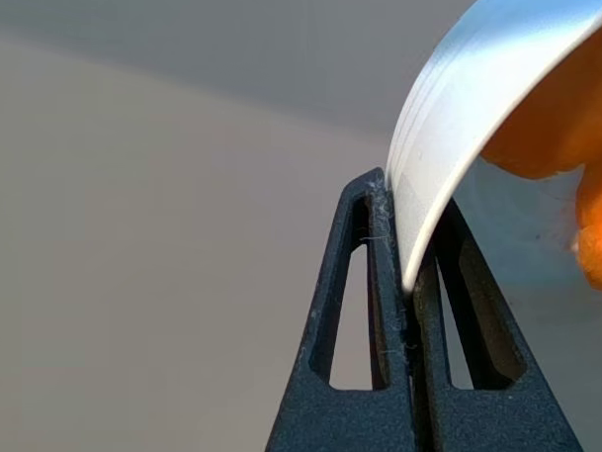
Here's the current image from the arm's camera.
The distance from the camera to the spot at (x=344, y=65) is 29.1 centimeters.
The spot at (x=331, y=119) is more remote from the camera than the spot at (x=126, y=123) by 7.4 centimeters.
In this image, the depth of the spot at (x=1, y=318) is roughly 19.9 centimeters.
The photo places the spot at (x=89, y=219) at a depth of 21.4 centimeters.
